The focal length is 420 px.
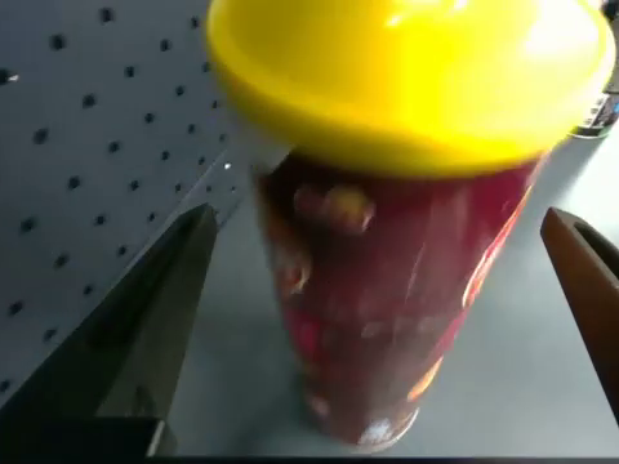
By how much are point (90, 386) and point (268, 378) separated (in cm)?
17.9

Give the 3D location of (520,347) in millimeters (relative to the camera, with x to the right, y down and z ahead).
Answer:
(125, 69, 239)

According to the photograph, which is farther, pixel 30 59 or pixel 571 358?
pixel 571 358

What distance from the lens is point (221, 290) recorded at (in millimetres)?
282

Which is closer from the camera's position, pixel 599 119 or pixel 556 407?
pixel 556 407

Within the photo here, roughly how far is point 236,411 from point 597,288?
7.73 inches

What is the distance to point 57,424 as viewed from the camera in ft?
0.223

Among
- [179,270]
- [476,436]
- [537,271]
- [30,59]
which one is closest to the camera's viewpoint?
[179,270]

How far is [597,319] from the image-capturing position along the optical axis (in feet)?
0.299

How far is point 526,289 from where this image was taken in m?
0.262

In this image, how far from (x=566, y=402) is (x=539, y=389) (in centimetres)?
1.5

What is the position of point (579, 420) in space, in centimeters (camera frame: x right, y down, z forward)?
(14.4, 10.1, 21.0)

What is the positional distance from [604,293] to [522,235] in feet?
0.722

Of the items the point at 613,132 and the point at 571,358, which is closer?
the point at 571,358

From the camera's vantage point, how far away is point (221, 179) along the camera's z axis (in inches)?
11.90

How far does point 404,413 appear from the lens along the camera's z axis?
0.576 ft

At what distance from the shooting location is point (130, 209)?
22.8 cm

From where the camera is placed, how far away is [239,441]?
0.223m

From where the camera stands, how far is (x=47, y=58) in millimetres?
163

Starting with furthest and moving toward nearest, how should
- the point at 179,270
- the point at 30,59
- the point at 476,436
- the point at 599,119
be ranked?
the point at 599,119 → the point at 476,436 → the point at 30,59 → the point at 179,270

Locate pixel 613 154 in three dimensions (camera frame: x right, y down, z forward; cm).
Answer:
(25.7, -6.6, 33.5)

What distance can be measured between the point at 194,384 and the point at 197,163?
0.133 m
